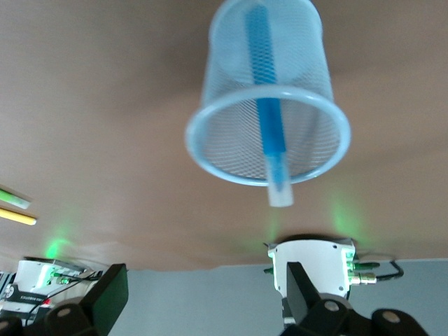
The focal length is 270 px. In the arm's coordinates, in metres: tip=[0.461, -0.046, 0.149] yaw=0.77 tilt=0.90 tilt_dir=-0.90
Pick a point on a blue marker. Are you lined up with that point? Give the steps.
Blue marker: pixel (270, 119)
Spot straight below the gripper: (231, 91)
Offset right in the image ≈ 0.031 m
Offset up in the image ≈ 0.039 m, ignoring height (the point only appears below the landing spot because of the viewpoint)
Image right, in the arm's axes = (cos(yaw), sin(yaw)) = (cos(0.77), sin(0.77)) = (0.718, 0.696)
Image up, in the arm's axes = (-sin(yaw), cos(yaw)) = (-0.696, 0.718)
Move = offset right * image right + offset up * image up = 0.031 * (0.718, 0.696) + 0.039 * (-0.696, 0.718) = (-0.005, 0.050) m
New position = tip + move = (0.461, -0.046) + (-0.005, 0.050) = (0.456, 0.004) m
Length of the move = sqrt((-0.005)^2 + 0.050^2) = 0.050 m
Lined up (within 0.02 m)? 0.050 >= 0.02, so no
